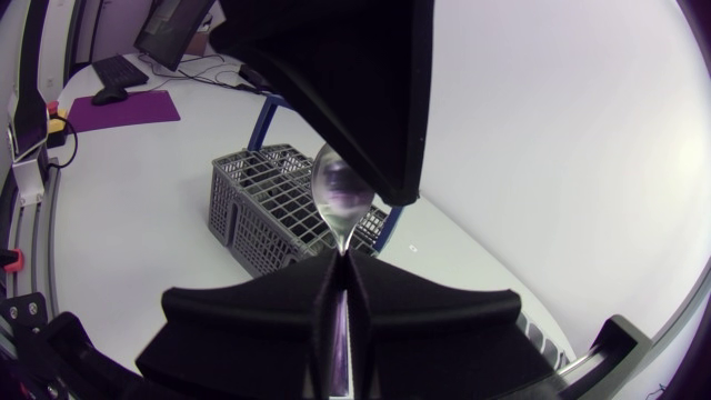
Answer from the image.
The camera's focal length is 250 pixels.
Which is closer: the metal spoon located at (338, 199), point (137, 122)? The metal spoon located at (338, 199) is the nearer one.
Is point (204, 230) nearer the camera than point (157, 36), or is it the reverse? Should be point (204, 230).
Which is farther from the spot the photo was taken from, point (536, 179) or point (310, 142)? Point (310, 142) is farther.
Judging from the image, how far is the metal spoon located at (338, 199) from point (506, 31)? That's roughly 767 mm.
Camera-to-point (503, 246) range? It's roughly 630 mm from the lens.
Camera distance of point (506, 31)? 513 mm from the camera.
